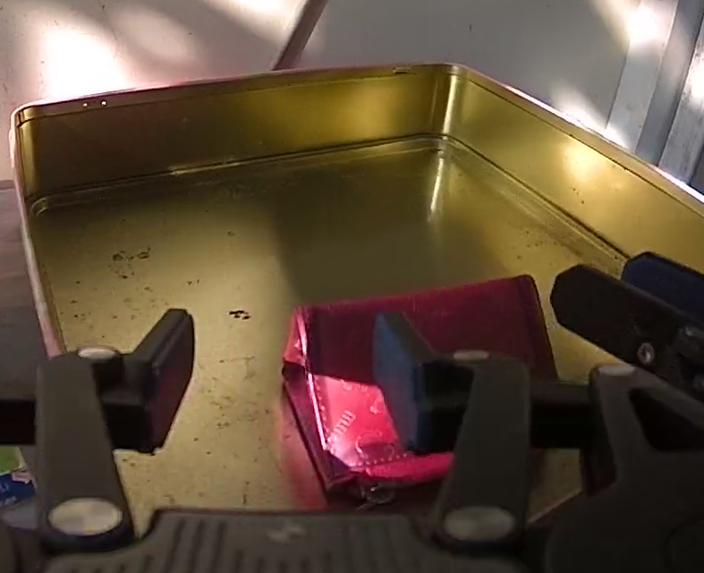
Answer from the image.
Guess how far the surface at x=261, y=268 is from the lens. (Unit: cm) 34.8
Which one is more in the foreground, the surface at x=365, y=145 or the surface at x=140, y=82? surface at x=140, y=82
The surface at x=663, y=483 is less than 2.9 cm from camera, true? No.
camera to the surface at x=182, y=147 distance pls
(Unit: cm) 39.3
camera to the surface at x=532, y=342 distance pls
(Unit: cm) 25.9
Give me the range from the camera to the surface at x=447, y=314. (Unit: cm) 25.4
